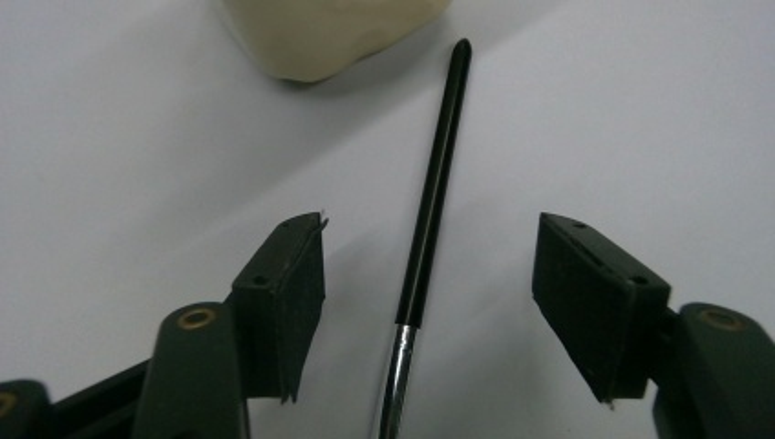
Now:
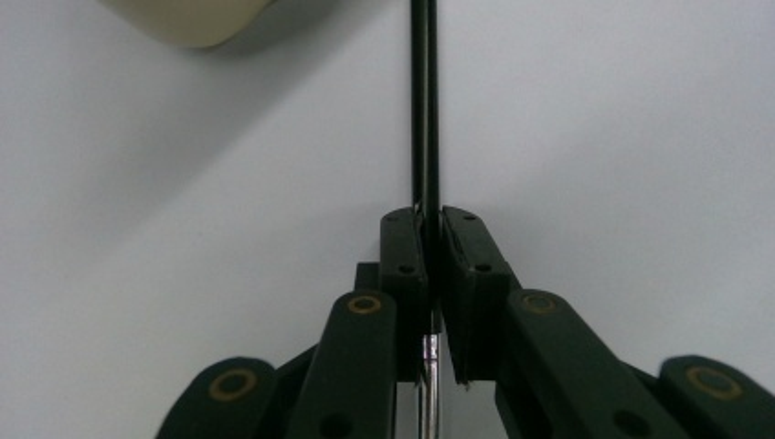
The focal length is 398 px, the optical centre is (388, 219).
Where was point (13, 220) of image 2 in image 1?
[99, 208]
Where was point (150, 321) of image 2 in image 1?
hidden
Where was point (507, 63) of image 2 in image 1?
[546, 123]
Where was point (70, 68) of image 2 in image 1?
[181, 93]
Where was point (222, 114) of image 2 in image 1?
[302, 139]
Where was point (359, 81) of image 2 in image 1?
[422, 125]
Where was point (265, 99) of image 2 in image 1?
[342, 131]
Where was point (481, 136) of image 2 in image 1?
[524, 177]
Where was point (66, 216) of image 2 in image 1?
[147, 209]
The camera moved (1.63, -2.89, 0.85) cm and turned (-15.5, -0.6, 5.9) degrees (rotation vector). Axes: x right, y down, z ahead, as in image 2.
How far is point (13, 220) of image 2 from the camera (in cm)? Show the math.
In image 1: (99, 208)
Lens distortion: small
Corrected for the turn = (99, 208) rotated by (15.5, 0.6, -5.9) degrees = (90, 129)
Shift in y = 129 - 220 = -91 px
Pixels from centre = 129 - 219 = -90 px
Depth = (focal length * move down - pixels from centre * move ahead) / shift = (398 * (-2.89) - (-90) * 0.85) / (-91) = (-1150.22 - (-76.5)) / (-91) = -1073.72 / (-91) = 11.8 cm
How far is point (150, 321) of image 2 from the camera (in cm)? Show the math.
In image 1: hidden, so can't triangulate
Depth by eye: about 11.4 cm
